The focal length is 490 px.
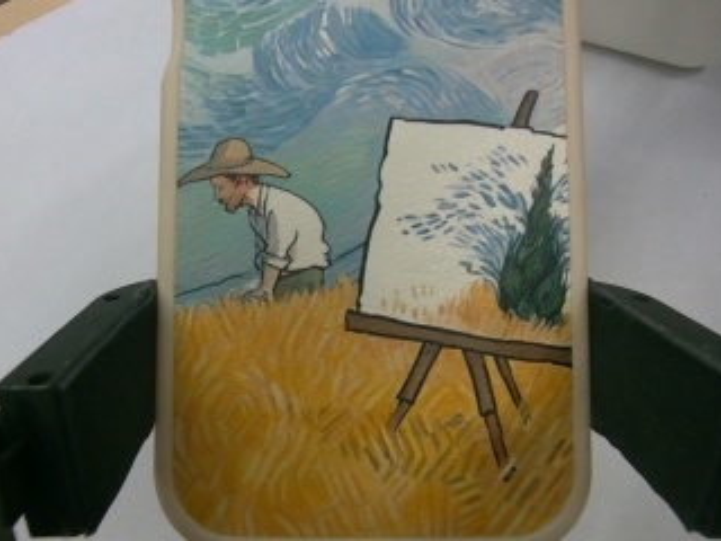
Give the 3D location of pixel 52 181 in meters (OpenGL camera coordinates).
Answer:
(-0.155, 0.045, -0.235)

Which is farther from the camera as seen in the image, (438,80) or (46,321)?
(46,321)

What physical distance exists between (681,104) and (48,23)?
15.59 inches

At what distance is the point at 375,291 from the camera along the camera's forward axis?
8.2cm

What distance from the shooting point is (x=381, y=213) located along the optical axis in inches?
3.28

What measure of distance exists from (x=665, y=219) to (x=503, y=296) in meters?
0.173

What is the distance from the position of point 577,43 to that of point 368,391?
0.234 ft

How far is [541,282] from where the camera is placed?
3.33 inches

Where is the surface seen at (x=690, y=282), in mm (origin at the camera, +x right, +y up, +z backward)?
(128, -5, -199)

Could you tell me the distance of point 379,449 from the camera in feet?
0.265

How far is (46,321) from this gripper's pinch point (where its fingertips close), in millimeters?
151

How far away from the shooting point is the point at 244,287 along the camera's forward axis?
8.1 cm

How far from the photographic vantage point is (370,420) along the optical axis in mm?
81

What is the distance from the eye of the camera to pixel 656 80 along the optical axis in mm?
272

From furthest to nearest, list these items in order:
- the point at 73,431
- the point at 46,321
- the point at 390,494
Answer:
the point at 46,321, the point at 390,494, the point at 73,431

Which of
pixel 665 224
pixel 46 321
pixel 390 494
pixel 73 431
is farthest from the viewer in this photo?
pixel 665 224

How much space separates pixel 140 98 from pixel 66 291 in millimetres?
133

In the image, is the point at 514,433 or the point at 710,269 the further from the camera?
the point at 710,269

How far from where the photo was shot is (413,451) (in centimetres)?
8.1

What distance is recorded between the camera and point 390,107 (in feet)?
0.277

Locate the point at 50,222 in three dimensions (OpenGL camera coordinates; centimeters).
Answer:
(-14.6, 2.3, -22.0)

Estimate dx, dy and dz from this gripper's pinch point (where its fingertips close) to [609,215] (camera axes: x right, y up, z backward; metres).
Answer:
(0.106, 0.032, -0.106)

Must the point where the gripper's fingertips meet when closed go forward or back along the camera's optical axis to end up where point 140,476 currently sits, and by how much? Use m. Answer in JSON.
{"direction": "forward", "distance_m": 0.042}

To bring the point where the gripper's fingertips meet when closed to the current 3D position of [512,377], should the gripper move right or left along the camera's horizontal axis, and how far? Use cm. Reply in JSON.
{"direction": "right", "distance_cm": 2.4}

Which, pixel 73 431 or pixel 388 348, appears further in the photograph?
pixel 388 348

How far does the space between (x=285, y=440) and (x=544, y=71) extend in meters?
0.077

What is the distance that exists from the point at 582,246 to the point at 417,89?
0.129 feet
